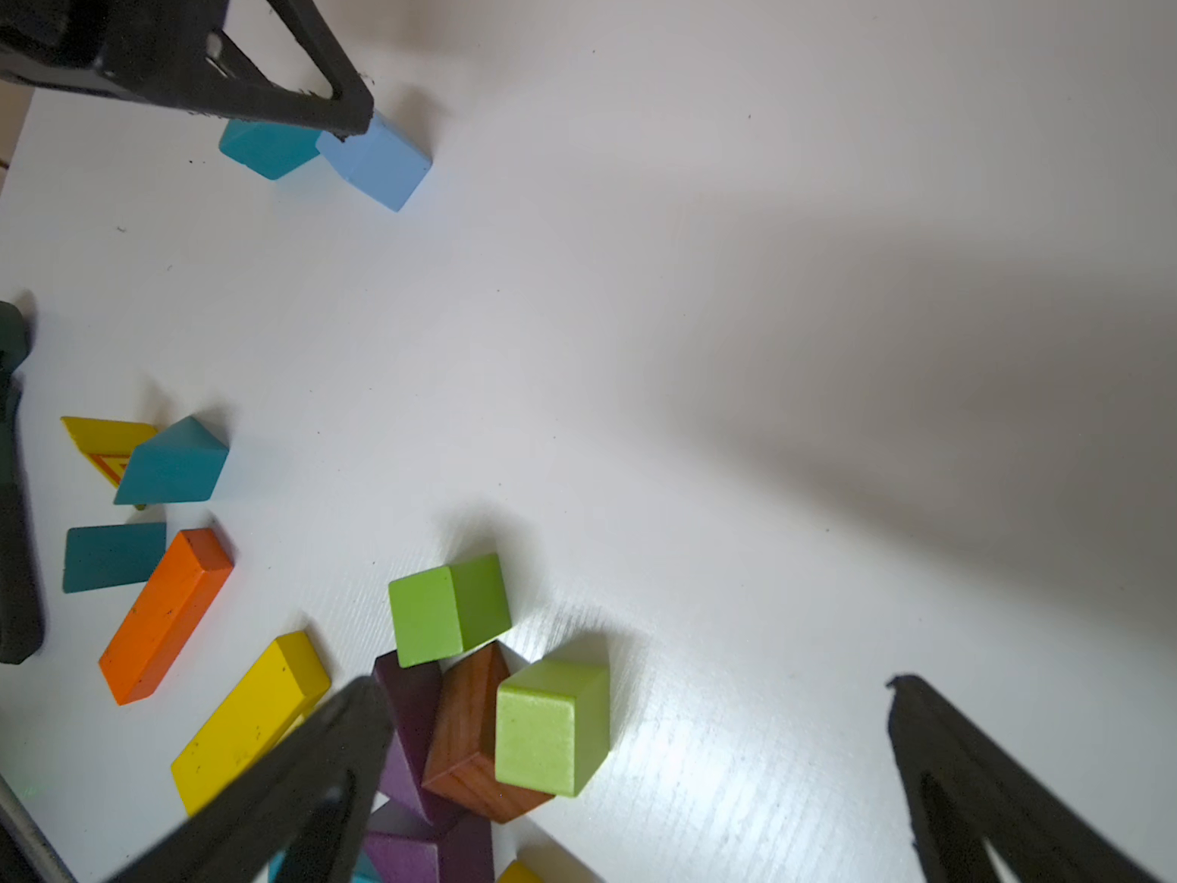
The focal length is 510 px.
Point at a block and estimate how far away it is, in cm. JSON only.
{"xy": [174, 600], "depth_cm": 25.2}
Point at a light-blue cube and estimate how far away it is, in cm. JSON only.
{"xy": [377, 160], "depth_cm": 22.9}
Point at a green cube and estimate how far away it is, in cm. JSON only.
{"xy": [447, 603], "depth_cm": 18.3}
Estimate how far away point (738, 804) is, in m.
0.174
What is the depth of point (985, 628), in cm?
15.7
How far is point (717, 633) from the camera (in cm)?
18.1
